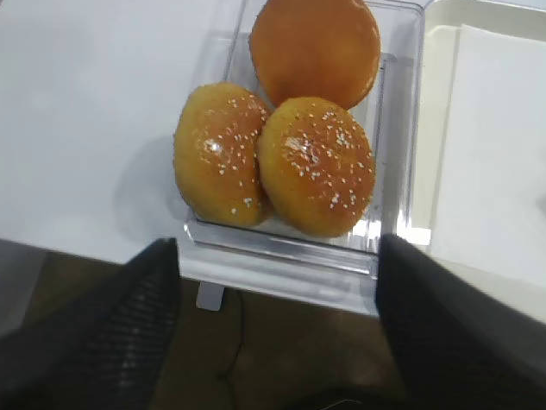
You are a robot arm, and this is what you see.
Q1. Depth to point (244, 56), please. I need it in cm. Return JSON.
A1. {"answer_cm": 35}

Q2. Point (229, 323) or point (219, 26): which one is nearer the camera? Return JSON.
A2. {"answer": "point (219, 26)"}

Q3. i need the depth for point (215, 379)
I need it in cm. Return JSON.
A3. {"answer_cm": 106}

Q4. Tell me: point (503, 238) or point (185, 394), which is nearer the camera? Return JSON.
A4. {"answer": "point (503, 238)"}

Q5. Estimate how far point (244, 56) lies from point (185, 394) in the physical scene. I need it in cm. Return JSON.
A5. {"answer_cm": 93}

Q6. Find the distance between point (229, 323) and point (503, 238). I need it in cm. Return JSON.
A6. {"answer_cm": 88}

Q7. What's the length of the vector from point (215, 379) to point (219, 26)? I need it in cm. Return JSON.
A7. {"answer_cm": 91}

